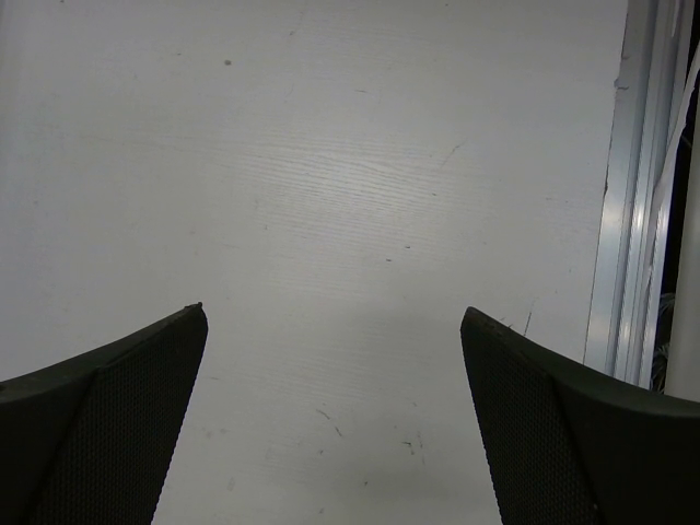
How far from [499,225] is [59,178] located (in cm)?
46.3

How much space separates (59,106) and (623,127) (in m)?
0.585

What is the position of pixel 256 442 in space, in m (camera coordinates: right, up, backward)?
(-0.092, -0.170, -0.419)

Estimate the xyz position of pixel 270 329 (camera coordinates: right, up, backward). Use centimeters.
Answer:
(-7.9, -6.0, -42.4)

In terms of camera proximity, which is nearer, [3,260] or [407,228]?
[407,228]

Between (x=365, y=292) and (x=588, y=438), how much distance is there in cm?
34.7

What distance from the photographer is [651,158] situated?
16.14 inches

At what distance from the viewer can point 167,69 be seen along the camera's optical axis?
0.452 meters

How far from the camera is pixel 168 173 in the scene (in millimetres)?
445

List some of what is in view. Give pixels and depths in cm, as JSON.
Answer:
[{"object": "bare table", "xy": [328, 164], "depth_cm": 42.8}]

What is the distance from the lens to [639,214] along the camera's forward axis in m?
0.407

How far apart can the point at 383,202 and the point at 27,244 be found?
38.4cm

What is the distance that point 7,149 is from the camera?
46.7cm

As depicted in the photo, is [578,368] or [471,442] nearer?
[578,368]

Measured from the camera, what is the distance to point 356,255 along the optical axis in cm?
42.0

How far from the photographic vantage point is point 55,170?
0.459 metres

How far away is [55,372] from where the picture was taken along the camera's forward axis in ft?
0.289

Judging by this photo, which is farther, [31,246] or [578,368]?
[31,246]
